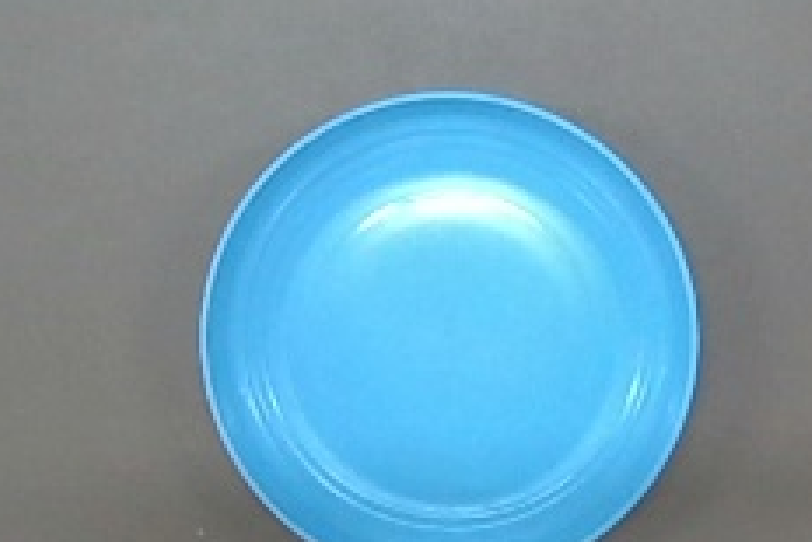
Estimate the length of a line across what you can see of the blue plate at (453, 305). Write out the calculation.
True size ≈ 19.7 cm
Opposite edges: (204, 339), (698, 339)
Size in pixels = 698 - 204 = 494 px
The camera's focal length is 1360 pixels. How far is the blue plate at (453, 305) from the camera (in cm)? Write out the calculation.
Distance from the camera = focal length · true size / size in pixels = 1360 · 19.7 / 494 = 54.2 cm
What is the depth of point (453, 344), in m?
0.556
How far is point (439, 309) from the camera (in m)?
0.555
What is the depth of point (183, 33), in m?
0.549
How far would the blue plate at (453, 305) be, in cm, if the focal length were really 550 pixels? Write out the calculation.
Distance from the camera = focal length · true size / size in pixels = 550 · 19.7 / 494 = 21.9 cm
